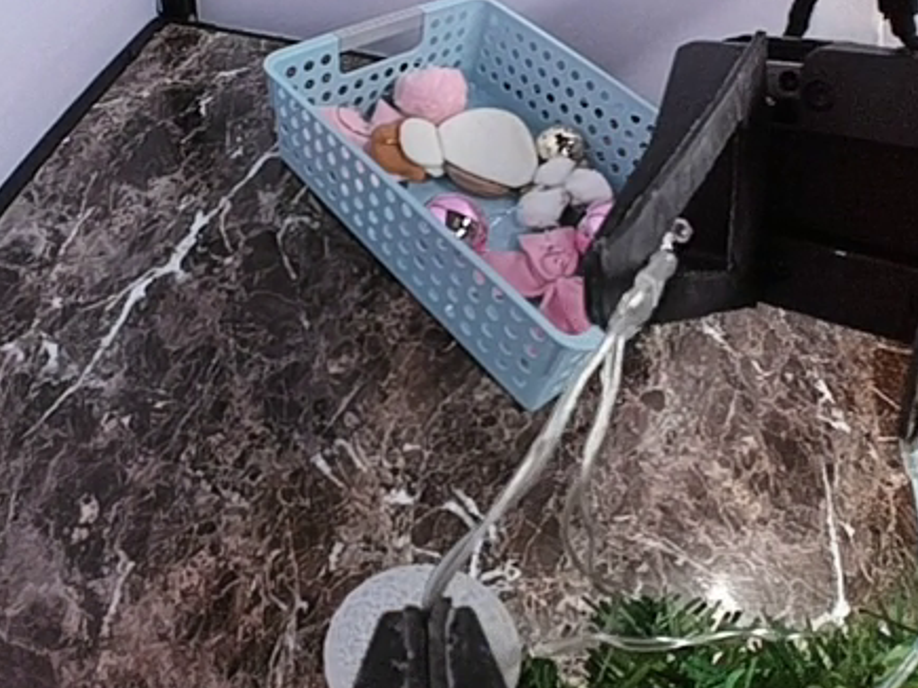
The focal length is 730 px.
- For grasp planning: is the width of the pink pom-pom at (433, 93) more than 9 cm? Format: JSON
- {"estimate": false}
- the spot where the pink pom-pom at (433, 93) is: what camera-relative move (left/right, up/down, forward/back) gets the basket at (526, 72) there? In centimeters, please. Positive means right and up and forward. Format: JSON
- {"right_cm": -7.5, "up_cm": -2.3, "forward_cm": -2.2}
